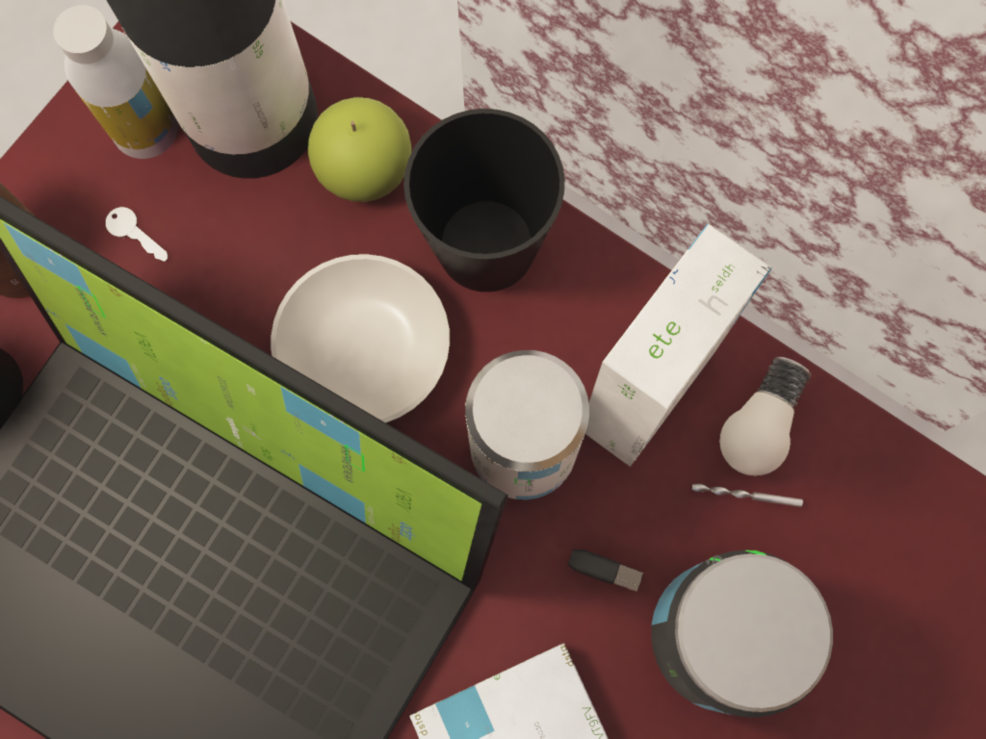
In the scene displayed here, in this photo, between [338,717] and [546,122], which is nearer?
[338,717]

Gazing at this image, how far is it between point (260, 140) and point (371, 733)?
366 millimetres

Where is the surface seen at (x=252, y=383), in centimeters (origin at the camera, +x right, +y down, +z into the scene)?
(-11.9, 0.7, 60.6)

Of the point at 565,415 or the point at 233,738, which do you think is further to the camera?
the point at 233,738

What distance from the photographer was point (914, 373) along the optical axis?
4.969 feet

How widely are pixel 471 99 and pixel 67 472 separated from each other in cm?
102.0

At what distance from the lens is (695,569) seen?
67.0 cm

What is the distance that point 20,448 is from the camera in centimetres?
75.4

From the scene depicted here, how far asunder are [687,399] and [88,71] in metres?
0.411

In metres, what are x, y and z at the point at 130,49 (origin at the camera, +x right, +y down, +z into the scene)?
(-0.215, -0.190, 0.722)

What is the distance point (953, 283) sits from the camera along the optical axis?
1260 millimetres

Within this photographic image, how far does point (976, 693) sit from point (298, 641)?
15.97 inches

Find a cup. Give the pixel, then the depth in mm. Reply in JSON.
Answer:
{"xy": [484, 194], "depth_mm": 791}

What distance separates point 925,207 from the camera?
1.169 m

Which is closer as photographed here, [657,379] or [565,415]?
[657,379]

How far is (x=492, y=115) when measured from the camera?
2.311 ft

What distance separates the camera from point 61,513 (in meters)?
0.743

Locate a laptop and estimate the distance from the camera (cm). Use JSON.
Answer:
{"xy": [211, 528], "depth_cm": 74.1}

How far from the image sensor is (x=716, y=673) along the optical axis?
2.093 feet
